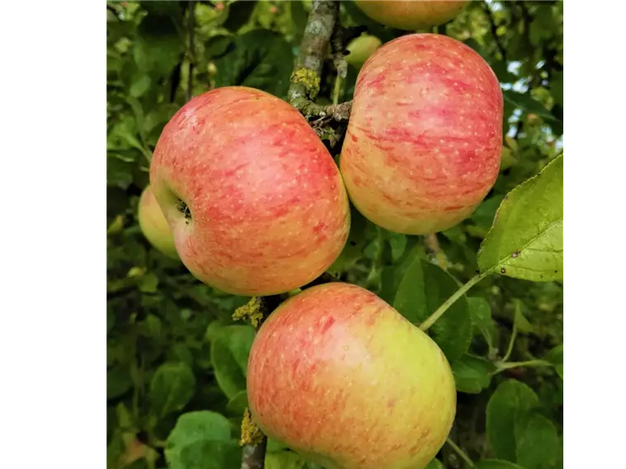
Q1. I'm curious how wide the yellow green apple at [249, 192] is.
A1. approximately 75 mm

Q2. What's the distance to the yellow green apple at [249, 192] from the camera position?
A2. approximately 259 mm

